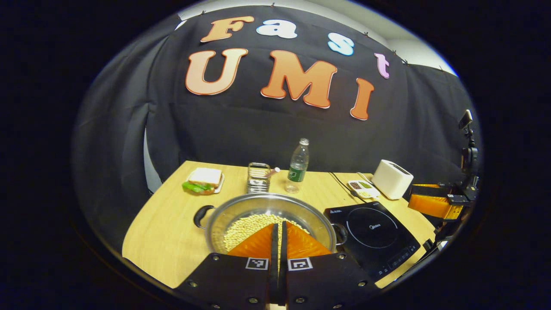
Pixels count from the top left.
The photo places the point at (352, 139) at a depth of 67 cm.
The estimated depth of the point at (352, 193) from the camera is 49 cm.
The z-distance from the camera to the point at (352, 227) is 27 cm.
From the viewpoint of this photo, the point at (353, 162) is 74 cm away.
